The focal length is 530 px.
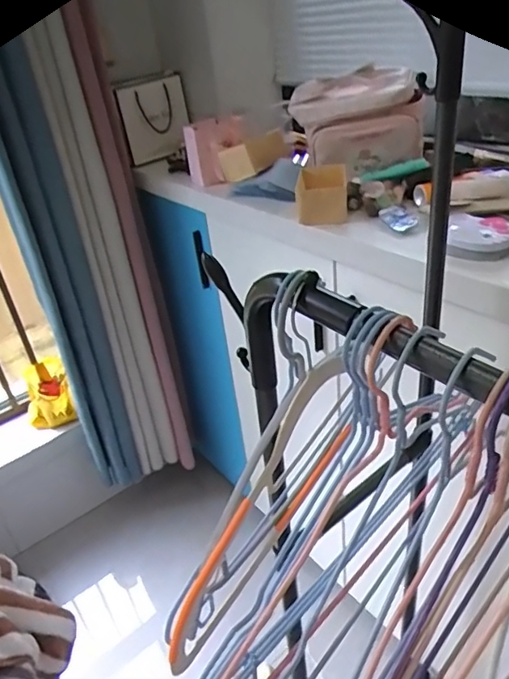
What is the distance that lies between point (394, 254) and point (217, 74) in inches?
28.16

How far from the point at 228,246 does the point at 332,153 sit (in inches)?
13.21

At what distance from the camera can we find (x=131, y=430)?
5.815ft

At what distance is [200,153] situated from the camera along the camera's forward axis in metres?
1.123

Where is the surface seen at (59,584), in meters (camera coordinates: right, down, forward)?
(-0.729, 0.913, 1.988)

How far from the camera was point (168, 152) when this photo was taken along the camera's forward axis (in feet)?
4.636

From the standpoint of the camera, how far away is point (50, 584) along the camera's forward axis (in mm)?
1957

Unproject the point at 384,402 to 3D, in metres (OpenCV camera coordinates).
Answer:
(0.090, 0.044, 0.369)

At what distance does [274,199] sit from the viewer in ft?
3.372

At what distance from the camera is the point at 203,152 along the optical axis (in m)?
1.118

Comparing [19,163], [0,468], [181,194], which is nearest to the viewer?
[19,163]

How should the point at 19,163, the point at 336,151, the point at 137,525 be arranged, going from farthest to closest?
the point at 137,525 → the point at 19,163 → the point at 336,151

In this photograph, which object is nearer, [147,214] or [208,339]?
[147,214]

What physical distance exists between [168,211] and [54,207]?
0.266 m

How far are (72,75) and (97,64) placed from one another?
75mm

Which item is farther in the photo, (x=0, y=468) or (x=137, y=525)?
(x=137, y=525)

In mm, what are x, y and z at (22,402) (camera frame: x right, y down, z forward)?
(-799, 215, 1830)

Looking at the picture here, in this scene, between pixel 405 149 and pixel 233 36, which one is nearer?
pixel 405 149

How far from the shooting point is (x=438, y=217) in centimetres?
60.6

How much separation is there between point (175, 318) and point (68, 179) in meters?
0.542

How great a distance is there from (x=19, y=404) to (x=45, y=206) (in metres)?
0.864

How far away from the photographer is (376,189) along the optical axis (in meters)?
0.919

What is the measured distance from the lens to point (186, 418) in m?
1.898
